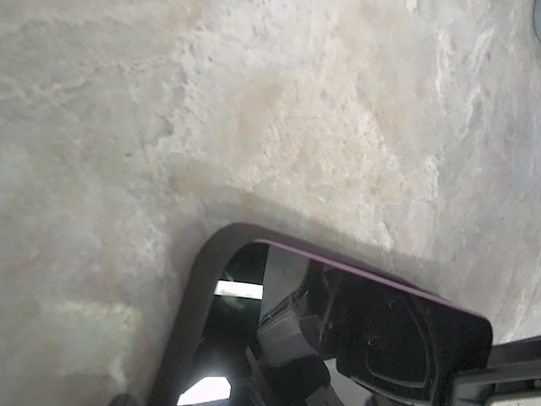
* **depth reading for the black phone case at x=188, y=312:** 10 cm
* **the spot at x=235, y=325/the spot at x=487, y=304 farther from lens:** the spot at x=487, y=304
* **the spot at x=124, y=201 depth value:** 9 cm
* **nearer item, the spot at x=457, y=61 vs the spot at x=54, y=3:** the spot at x=54, y=3
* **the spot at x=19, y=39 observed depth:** 7 cm
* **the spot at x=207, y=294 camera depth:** 10 cm
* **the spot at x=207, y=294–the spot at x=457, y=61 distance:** 16 cm
